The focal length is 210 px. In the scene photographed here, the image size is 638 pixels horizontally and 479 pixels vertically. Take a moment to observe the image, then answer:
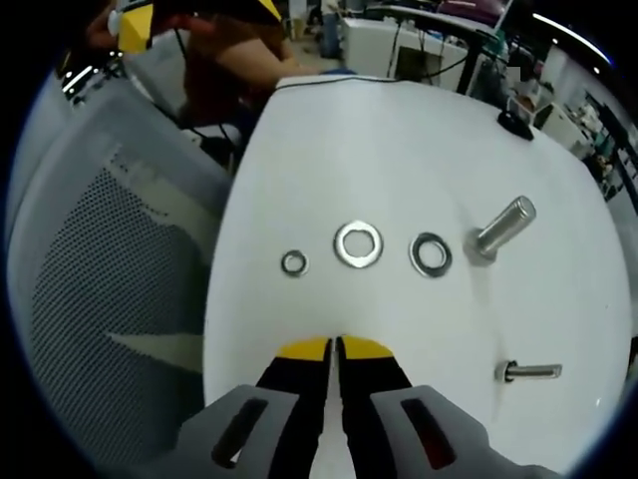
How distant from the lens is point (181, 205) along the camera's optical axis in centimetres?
18.0

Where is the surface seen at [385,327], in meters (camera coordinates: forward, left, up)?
(0.124, -0.038, -0.054)

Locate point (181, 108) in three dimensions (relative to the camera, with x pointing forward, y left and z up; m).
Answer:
(0.475, 0.486, 0.456)

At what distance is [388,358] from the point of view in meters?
0.08

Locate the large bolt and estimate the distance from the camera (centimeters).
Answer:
(500, 229), 10.9 centimeters

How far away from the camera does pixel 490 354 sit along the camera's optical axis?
107 millimetres

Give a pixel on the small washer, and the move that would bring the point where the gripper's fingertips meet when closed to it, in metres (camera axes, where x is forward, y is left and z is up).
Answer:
(293, 261), offset (0.021, 0.027, 0.049)

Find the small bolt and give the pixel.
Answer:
[528, 373]

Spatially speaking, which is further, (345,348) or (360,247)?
(360,247)

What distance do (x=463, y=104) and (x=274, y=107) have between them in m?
0.34

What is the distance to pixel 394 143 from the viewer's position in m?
0.20

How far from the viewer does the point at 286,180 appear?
18.1cm

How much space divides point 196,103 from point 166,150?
18.87 inches

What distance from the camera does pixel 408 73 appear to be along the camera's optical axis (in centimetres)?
138.8

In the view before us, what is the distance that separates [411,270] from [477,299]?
6.1 centimetres

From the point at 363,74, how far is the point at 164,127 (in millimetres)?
2040

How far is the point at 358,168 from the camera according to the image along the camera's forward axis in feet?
0.61

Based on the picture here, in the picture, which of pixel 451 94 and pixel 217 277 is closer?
pixel 217 277

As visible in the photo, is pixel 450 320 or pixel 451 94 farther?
pixel 451 94

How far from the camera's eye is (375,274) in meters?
0.14
